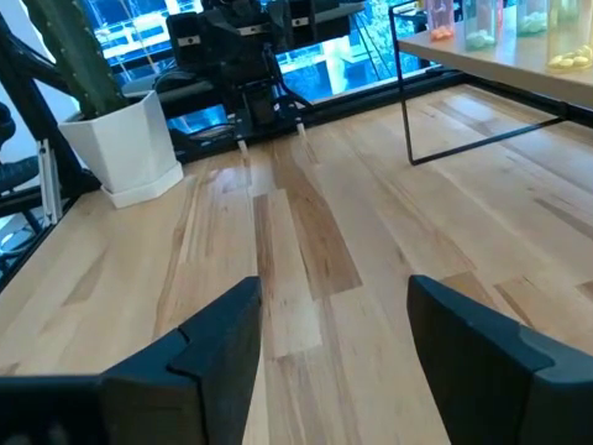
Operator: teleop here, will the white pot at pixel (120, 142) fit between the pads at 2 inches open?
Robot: Nope.
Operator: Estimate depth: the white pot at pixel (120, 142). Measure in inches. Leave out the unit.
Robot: 22.1
